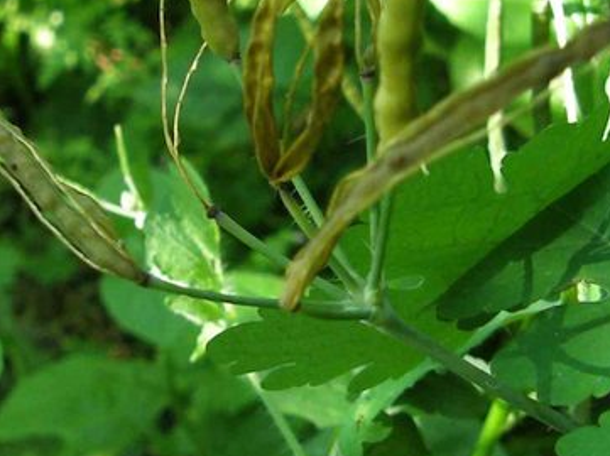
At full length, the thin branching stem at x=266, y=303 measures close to 0.8 in.
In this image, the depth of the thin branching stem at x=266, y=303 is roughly 7.2 in.
